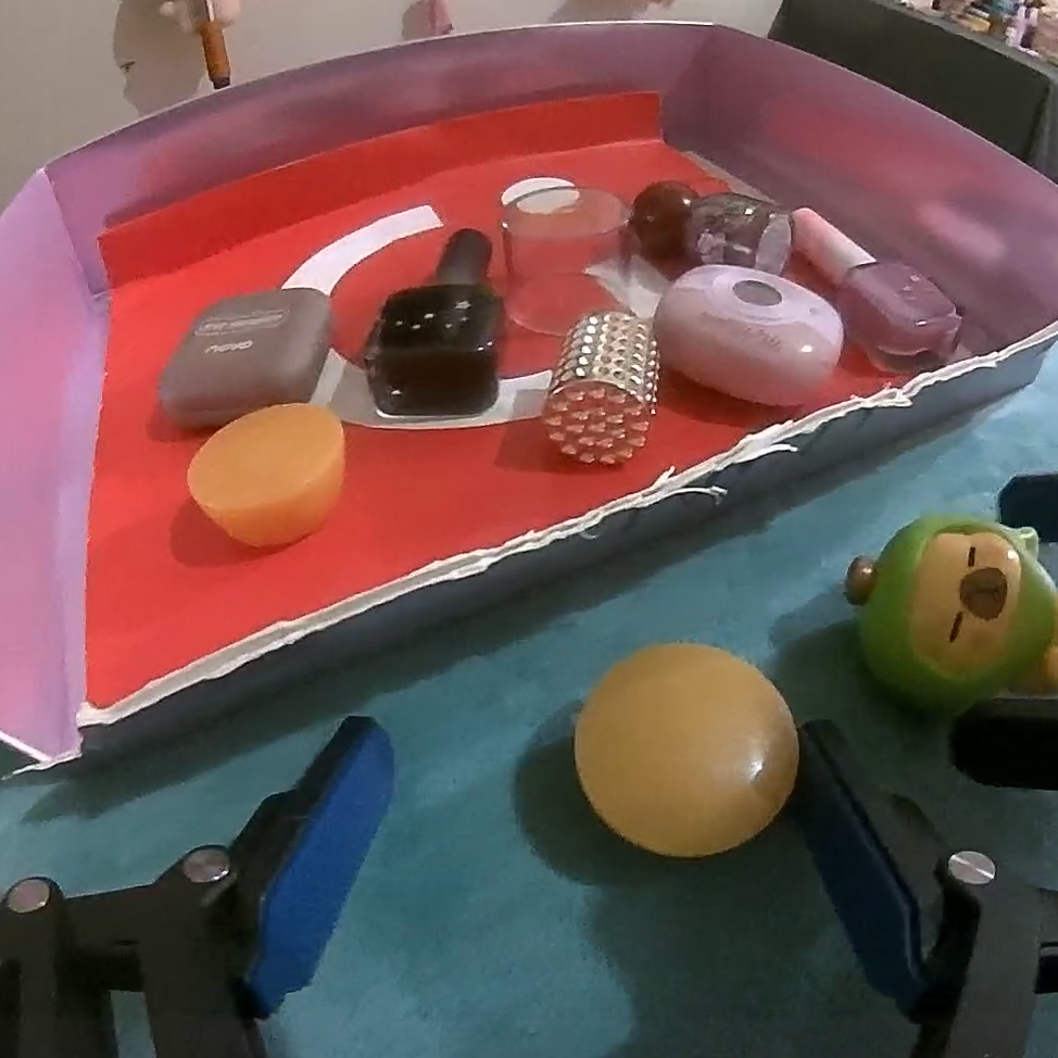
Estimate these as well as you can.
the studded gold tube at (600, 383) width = 2.4 cm
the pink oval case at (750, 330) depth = 15.7 cm
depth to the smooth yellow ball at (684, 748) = 9.9 cm
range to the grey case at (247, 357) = 15.6 cm
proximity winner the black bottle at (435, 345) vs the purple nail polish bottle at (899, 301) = The black bottle
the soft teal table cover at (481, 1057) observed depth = 8.7 cm
